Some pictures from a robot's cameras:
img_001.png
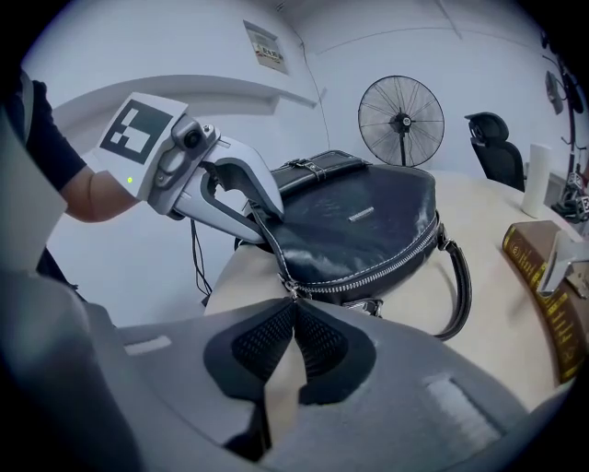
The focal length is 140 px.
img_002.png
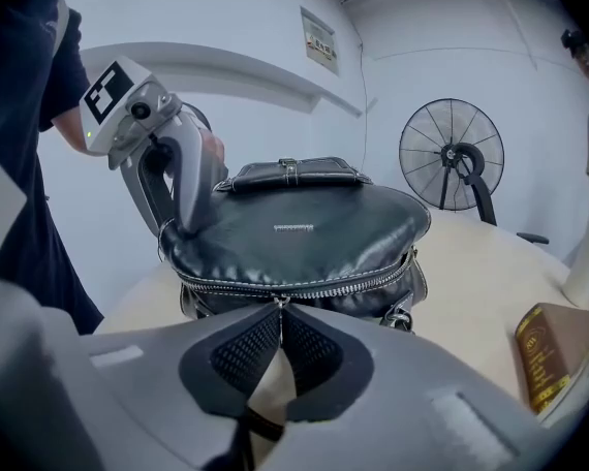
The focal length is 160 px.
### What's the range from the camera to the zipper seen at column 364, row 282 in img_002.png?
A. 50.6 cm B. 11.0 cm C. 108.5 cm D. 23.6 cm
B

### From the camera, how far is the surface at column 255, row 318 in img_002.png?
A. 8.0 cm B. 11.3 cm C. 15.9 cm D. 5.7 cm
A

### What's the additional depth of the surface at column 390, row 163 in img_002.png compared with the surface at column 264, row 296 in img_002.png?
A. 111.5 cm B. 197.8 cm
A

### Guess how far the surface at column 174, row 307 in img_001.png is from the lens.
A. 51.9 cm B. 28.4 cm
A

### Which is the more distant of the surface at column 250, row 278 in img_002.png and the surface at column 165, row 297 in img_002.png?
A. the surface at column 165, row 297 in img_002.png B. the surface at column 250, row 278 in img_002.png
A

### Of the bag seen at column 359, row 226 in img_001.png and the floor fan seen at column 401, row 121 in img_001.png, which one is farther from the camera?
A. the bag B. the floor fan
B

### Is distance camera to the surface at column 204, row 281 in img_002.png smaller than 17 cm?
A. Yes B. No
A

